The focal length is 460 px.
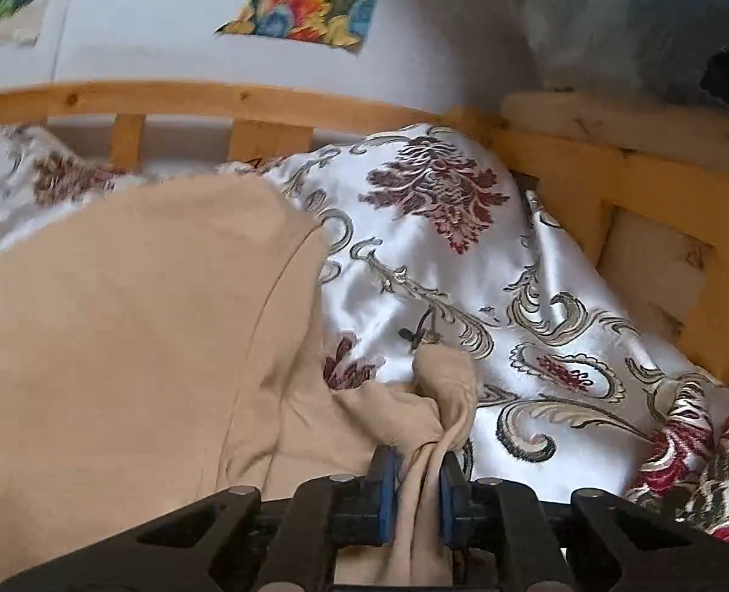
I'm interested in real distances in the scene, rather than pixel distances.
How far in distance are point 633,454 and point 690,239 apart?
24.3cm

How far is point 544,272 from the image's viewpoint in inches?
14.65

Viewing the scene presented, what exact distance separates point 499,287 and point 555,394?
0.650ft

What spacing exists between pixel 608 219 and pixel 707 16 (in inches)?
8.92

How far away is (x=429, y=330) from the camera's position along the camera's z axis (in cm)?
30.9

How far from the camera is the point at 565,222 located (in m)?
0.45

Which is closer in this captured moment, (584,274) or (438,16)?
(584,274)

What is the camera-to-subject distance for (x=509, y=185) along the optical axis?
51.2cm

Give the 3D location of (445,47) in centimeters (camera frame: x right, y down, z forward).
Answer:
(12.3, -42.5, 68.8)

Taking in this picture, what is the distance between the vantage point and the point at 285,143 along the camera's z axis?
655 mm

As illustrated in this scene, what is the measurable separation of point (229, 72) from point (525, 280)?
575 millimetres

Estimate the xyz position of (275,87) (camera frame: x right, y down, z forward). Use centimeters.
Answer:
(-13.9, -31.2, 62.8)

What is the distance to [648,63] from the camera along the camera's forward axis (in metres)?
0.30

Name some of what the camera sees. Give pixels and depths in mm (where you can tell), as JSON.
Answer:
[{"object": "bunched tan sleeve", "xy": [441, 395]}, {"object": "bedspread", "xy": [472, 271], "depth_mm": 409}]

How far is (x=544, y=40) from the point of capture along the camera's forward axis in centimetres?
43.3

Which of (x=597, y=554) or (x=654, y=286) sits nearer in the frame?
(x=597, y=554)

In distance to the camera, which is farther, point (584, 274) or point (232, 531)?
point (584, 274)

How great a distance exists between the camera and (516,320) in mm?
345
